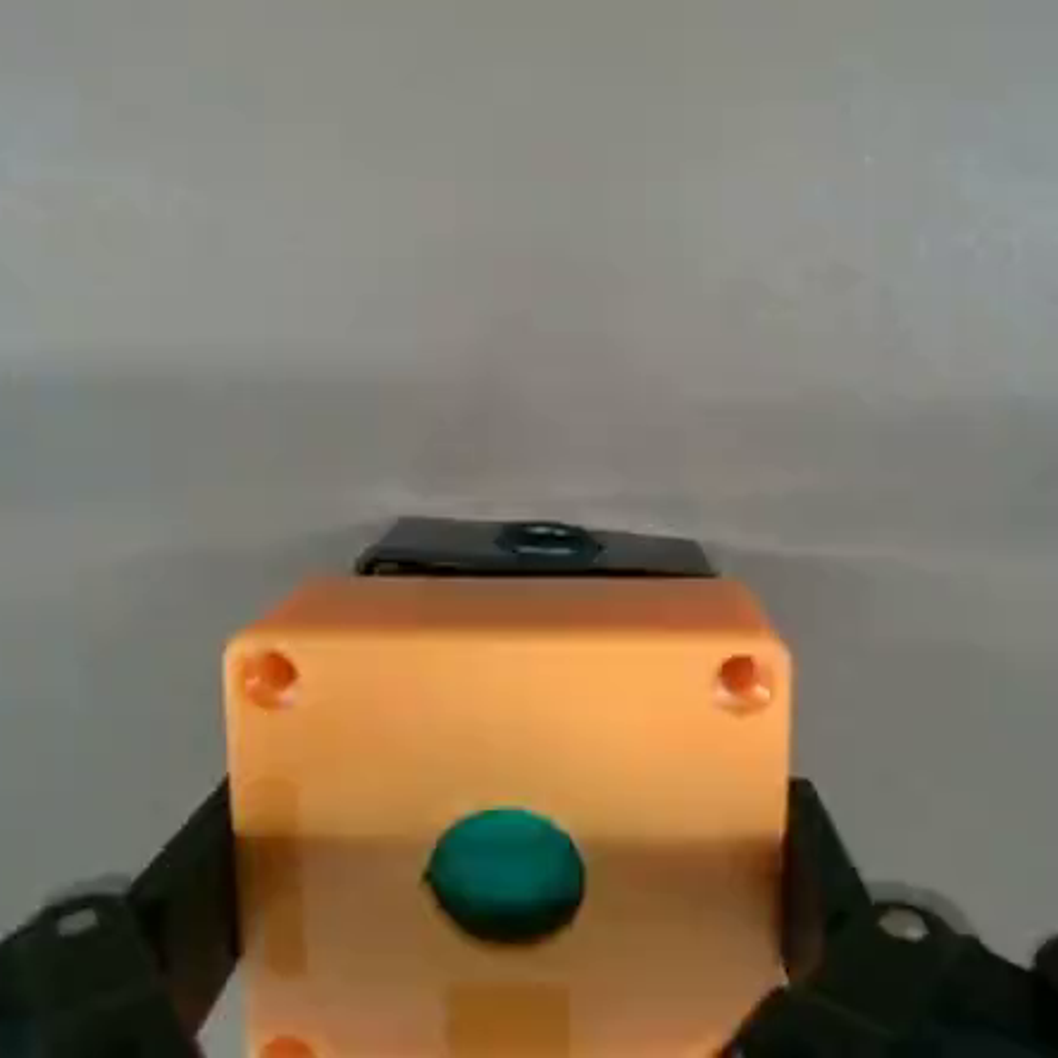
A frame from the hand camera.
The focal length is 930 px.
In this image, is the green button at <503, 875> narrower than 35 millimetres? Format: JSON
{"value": true}
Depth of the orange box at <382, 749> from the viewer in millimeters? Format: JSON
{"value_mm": 124}
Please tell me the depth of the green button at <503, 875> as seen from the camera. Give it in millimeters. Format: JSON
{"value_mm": 126}
